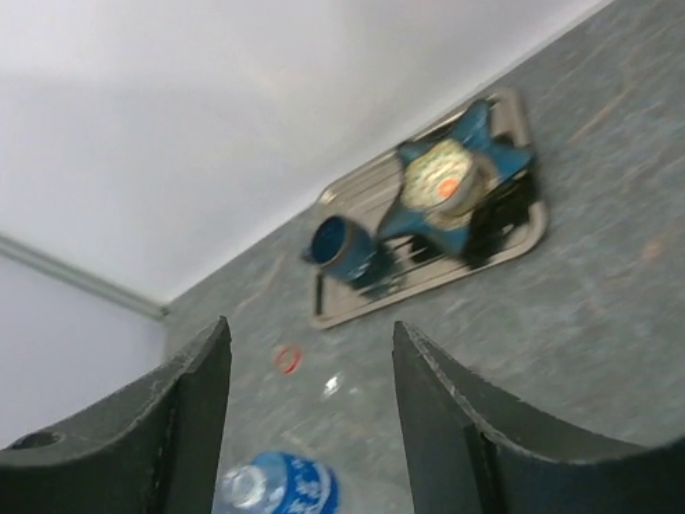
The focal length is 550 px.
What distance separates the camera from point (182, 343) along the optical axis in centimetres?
100.8

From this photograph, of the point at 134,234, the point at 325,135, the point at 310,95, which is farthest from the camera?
the point at 134,234

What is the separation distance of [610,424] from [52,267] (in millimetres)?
960

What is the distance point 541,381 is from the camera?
0.516 metres

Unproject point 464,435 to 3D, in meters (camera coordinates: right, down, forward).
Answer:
(0.018, 0.026, 0.081)

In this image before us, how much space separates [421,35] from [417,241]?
271 mm

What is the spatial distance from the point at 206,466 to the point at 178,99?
0.736m

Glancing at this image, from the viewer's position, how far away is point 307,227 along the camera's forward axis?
0.891 m

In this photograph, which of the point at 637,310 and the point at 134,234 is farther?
the point at 134,234

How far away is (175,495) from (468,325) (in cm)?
53.3

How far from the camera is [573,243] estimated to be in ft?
1.825

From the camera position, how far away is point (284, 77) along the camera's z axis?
752mm

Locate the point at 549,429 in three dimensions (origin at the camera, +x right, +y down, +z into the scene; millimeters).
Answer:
(30, 25, 79)

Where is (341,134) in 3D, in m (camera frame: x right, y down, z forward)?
(-0.003, -0.189, 0.836)

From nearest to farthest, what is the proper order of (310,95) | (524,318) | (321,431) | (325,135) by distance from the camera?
(524,318) → (321,431) → (310,95) → (325,135)

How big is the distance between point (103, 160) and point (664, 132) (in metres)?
0.760

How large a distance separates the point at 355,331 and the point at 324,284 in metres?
0.110

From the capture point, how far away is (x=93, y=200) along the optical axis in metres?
0.912

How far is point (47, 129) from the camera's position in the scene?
79.5cm

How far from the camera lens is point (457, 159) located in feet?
2.163

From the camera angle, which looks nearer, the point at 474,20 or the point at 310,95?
the point at 474,20

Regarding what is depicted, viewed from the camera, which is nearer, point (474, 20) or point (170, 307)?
point (474, 20)

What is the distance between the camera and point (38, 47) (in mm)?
693
